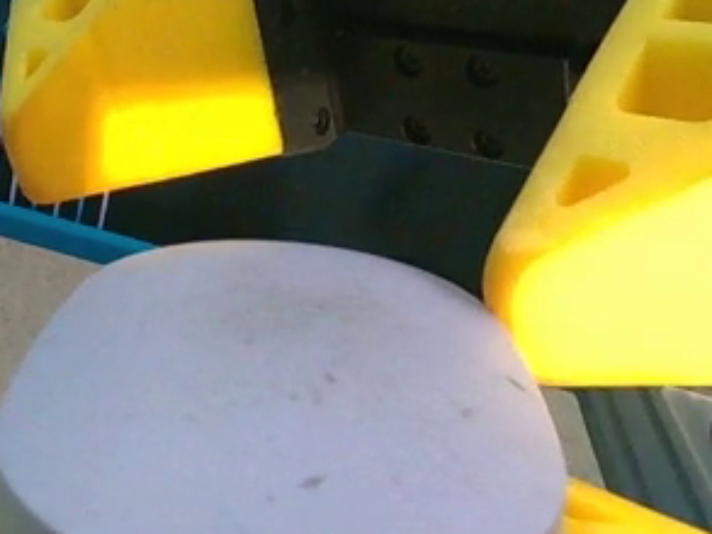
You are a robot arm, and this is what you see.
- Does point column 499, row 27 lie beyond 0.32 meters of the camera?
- no
